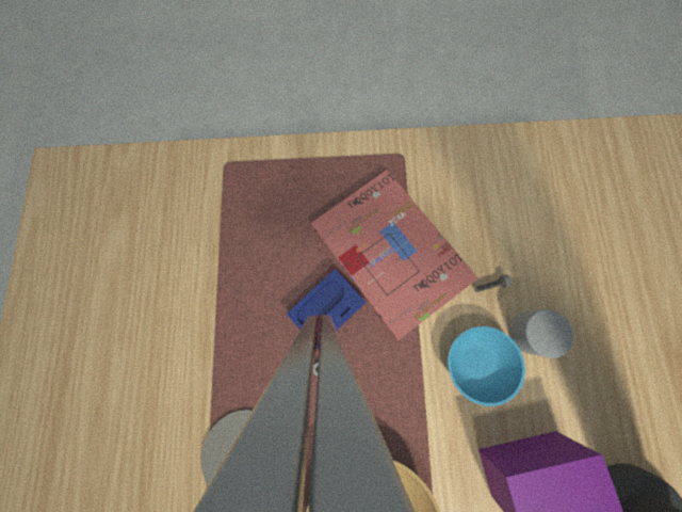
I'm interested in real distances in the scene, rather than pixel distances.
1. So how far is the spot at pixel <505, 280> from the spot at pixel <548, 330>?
7.0 cm
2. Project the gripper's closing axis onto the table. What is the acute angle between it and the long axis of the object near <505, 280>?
15 degrees
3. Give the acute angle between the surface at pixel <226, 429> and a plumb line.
90 degrees
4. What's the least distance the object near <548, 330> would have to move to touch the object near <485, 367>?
0.8 cm
